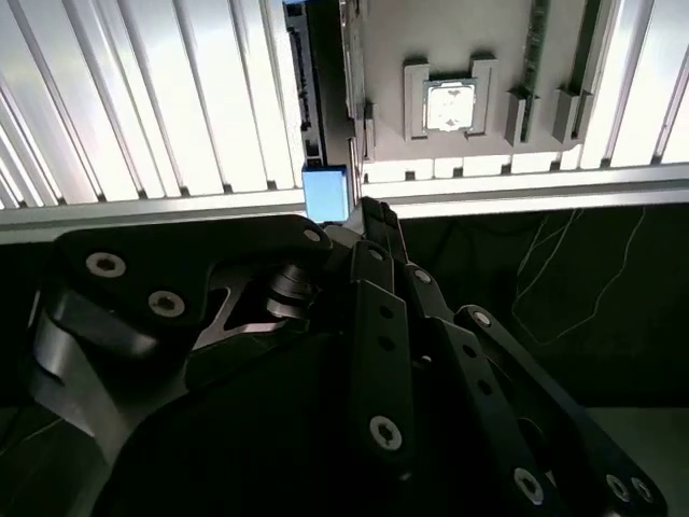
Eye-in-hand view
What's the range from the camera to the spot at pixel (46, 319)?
I'd estimate 71 millimeters.
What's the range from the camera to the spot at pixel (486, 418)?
I'd estimate 76 millimeters.
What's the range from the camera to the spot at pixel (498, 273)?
I'd estimate 1423 millimeters.
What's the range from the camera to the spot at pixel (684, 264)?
I'd estimate 1390 millimeters.
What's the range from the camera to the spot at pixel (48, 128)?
I'd estimate 351 millimeters.
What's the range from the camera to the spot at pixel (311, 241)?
I'd estimate 112 millimeters.
